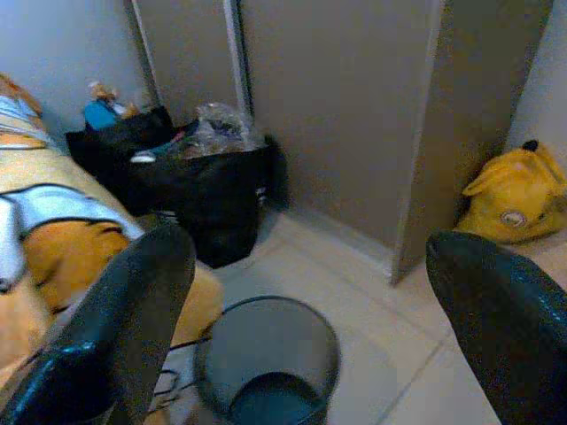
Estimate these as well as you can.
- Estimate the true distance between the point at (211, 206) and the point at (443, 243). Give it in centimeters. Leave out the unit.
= 90.3
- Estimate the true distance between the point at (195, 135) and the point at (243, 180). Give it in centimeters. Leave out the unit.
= 21.1
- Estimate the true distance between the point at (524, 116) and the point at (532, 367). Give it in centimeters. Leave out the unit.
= 114.2
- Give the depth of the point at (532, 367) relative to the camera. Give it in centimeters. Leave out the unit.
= 6.4
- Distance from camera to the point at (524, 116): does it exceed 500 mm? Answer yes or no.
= yes
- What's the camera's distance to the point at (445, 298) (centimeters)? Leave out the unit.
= 9.4
